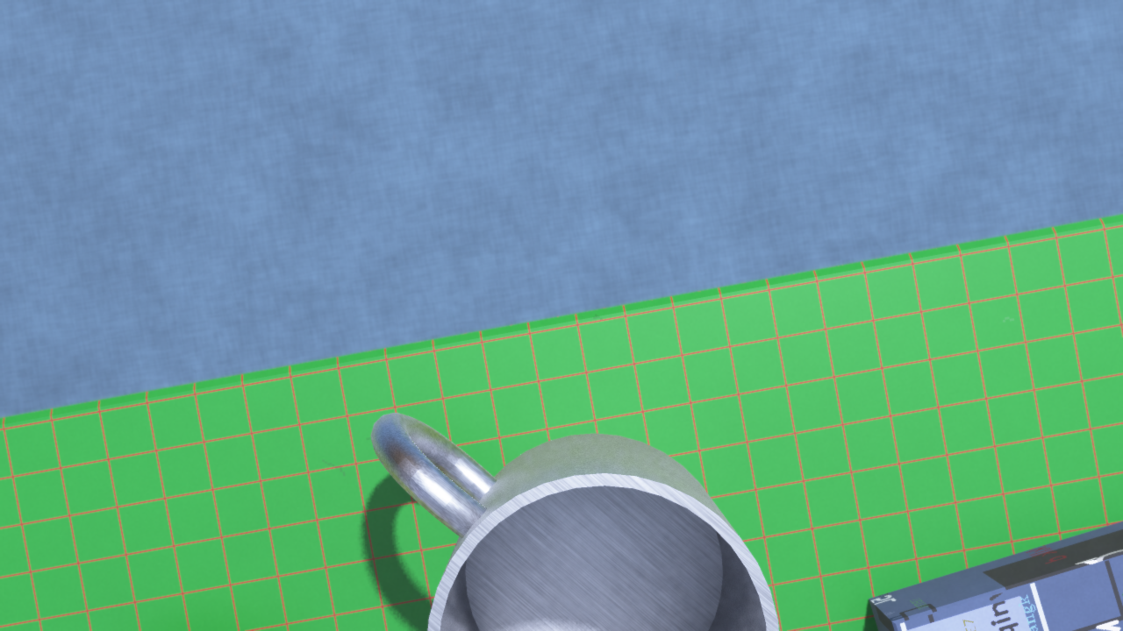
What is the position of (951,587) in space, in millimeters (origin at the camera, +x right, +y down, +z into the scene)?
(117, 82, 487)

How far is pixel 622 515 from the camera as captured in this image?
1.644ft

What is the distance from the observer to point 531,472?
431 mm

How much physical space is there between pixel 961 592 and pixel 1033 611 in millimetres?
21

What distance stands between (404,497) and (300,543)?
3.6cm

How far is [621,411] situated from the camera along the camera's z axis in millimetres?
505

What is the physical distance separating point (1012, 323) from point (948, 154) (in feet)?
3.117

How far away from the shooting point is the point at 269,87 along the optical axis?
1.422m

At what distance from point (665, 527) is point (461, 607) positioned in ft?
0.231

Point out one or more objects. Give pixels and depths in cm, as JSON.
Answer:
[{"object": "mug", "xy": [576, 537], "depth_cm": 50.1}]

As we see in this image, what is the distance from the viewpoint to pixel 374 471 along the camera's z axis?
19.88 inches

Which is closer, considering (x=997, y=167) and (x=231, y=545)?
(x=231, y=545)

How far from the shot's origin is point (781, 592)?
1.659ft

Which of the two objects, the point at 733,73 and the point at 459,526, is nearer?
the point at 459,526

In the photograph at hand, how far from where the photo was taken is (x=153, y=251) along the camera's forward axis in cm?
142.3

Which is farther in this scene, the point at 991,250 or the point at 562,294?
the point at 562,294

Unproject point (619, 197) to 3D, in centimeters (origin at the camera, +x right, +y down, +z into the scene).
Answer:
(5.1, -10.3, 142.3)

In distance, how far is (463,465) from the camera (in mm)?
474
